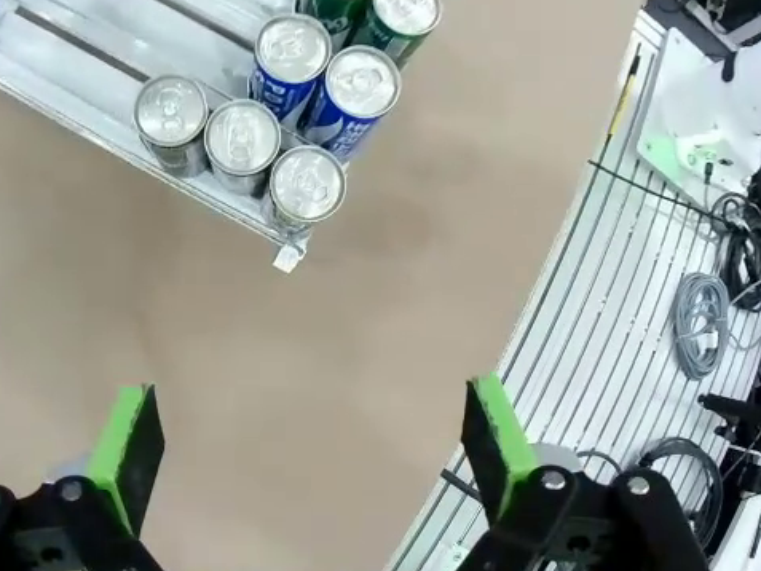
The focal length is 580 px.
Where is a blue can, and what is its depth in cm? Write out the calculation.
Position in the image: (359, 93)
Endpoints: (323, 82), (380, 118)
Apparent size = √((380 - 323)² + (118 - 82)²) = 67 px
Actual size ≈ 4.5 cm
Distance from the camera = focal length · actual size / apparent size = 580 · 4.5 / 67 = 39.0 cm
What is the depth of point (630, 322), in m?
0.693
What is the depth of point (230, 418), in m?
0.478
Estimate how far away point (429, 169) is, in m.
0.533
